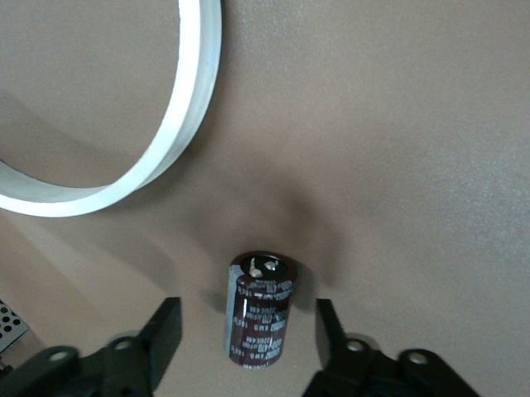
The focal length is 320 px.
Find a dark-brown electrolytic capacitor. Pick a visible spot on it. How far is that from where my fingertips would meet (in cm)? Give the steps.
Where the fingertips would meet: pixel (247, 323), depth ≈ 16.4 cm
Dark-brown electrolytic capacitor: pixel (261, 308), depth ≈ 13.4 cm
Forward = object depth − fingertip depth = 13.4 − 16.4 = -3.0 cm
Right of the fingertips ≈ 0.8 cm
Down from the fingertips ≈ -1.8 cm
Total distance = √(forward² + right² + down²) = √((-3.0)² + 0.8² + (-1.8)²) = 3.6 cm
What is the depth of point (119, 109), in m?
0.15
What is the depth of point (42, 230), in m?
0.18
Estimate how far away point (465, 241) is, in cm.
14.0
